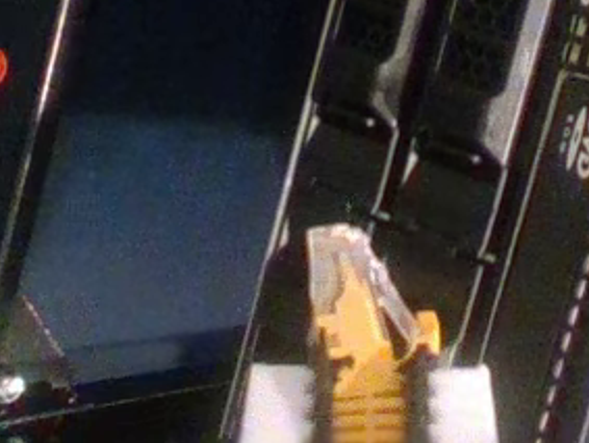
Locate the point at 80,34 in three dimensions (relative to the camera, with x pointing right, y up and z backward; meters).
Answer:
(-0.060, 0.053, -0.360)

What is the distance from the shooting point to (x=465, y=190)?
0.869ft

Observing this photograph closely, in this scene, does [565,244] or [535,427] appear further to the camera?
[565,244]

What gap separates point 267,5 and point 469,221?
0.722 feet

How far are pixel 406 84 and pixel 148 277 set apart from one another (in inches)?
8.74

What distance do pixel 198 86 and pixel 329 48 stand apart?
0.179 meters

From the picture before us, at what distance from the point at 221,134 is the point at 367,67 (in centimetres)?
20.4

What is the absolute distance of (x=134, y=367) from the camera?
482 mm

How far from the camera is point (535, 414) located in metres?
0.229

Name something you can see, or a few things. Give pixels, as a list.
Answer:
- cable (361, 387)

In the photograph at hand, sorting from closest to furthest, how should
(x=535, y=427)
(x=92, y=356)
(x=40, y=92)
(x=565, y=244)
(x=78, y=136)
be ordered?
(x=535, y=427)
(x=565, y=244)
(x=40, y=92)
(x=78, y=136)
(x=92, y=356)

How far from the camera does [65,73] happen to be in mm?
360

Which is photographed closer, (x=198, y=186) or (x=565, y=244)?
(x=565, y=244)

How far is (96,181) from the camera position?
1.441ft

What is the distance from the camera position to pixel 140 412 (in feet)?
1.551

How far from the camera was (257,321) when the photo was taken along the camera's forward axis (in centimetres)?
29.9

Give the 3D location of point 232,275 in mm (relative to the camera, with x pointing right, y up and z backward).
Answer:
(-25, -21, -507)

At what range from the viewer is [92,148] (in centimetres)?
43.3
